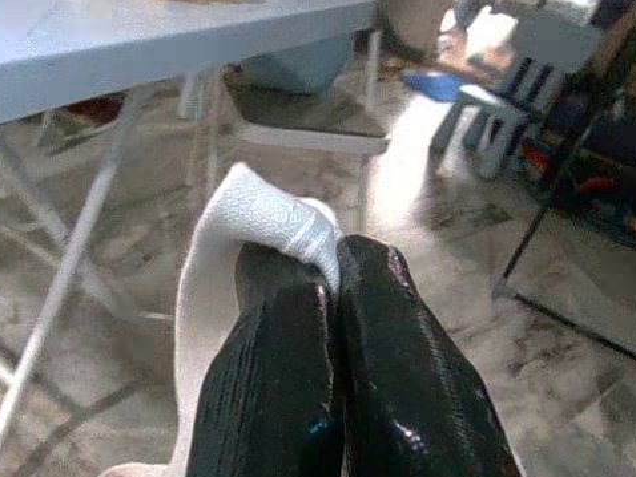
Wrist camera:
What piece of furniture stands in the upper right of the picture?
It is a small, light-coloured chair with a slatted back.

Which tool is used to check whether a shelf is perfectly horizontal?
A spirit level

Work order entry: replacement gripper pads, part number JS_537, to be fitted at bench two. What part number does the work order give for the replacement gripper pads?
The part number given is JS_537.

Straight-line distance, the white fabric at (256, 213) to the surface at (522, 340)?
138.1 cm

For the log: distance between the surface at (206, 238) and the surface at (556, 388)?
132.4 cm

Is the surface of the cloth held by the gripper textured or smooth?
Textured

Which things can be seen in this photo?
A white cloth, two black gripper fingers, a table, a small chair, metal legs and a tiled floor are in view.

